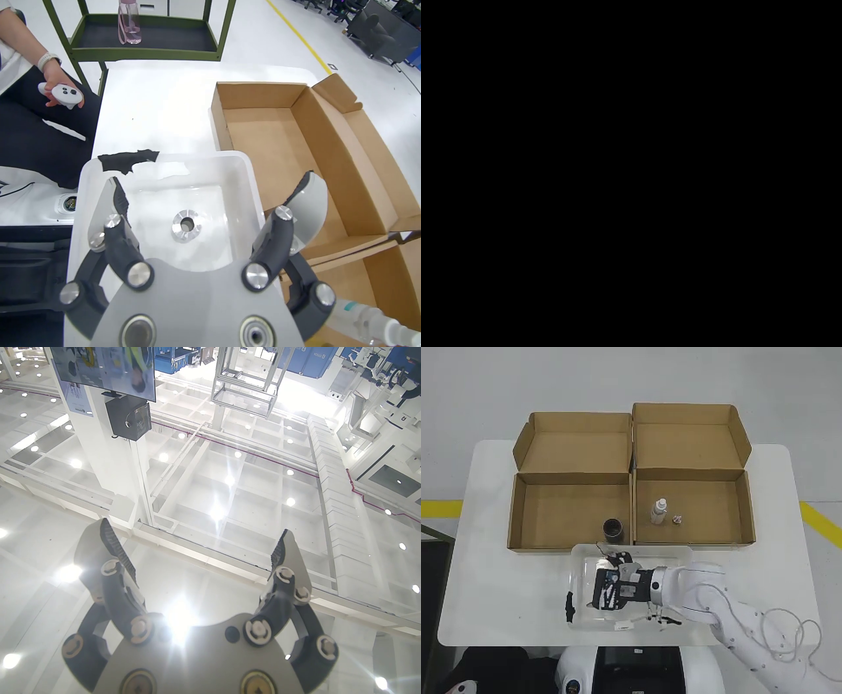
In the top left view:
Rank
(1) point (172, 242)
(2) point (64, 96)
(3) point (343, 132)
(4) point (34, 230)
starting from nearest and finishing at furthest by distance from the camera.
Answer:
(1) point (172, 242), (3) point (343, 132), (2) point (64, 96), (4) point (34, 230)

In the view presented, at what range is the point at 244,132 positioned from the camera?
1.101ft

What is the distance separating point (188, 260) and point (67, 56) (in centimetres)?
177.6

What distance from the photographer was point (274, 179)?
0.296 metres

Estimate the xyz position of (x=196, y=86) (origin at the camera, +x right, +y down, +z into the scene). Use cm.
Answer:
(-2.4, -20.3, 38.8)

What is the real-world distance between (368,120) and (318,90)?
0.214m

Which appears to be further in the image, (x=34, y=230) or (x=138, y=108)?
(x=34, y=230)

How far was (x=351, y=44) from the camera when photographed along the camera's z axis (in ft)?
7.135

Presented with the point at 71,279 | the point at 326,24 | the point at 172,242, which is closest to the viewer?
the point at 71,279

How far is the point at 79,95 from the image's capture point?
1.355 feet

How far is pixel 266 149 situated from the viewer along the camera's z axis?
323 millimetres

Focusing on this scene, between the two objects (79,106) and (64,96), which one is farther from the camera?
(79,106)

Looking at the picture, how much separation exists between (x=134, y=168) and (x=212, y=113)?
0.223 meters

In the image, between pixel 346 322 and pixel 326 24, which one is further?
pixel 326 24

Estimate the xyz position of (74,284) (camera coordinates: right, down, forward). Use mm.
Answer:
(-60, 54, 66)

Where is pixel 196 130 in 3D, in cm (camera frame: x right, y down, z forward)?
(-2.0, -7.7, 33.1)

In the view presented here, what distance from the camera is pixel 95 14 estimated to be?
0.725 metres

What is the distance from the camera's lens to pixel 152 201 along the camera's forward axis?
25.9 cm

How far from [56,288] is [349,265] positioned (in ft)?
2.415

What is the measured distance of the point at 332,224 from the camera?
0.889 feet

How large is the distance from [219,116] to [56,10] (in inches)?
102.65

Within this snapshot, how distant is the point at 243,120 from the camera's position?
0.349 metres

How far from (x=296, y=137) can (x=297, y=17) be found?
10.867 ft
